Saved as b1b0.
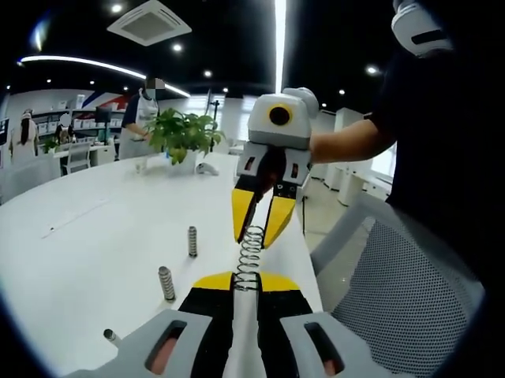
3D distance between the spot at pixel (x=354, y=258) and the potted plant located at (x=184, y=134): 76.3 cm
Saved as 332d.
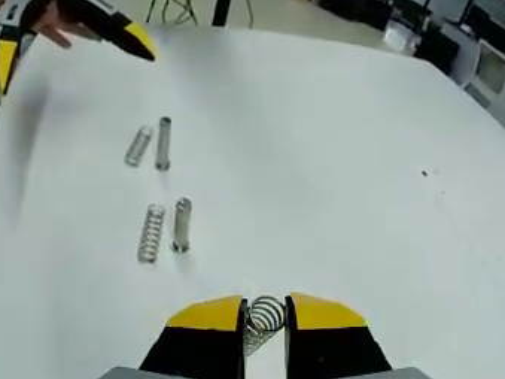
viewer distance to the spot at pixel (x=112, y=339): 19.2 cm
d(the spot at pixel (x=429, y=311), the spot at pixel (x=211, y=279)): 21.8 cm
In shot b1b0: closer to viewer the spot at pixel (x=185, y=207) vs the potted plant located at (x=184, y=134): The spot at pixel (x=185, y=207)
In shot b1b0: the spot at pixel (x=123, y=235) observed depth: 26.3 cm
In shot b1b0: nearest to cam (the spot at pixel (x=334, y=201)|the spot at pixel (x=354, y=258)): The spot at pixel (x=354, y=258)
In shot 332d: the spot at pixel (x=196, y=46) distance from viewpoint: 54.2 cm
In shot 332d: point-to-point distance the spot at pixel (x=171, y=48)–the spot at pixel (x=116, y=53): 10.3 cm
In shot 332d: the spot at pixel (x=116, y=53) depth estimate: 46.4 cm
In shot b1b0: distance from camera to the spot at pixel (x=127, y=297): 14.6 cm
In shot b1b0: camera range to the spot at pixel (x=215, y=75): 349.8 cm
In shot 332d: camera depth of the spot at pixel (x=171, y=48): 51.6 cm
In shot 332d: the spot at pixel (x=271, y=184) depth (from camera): 34.0 cm
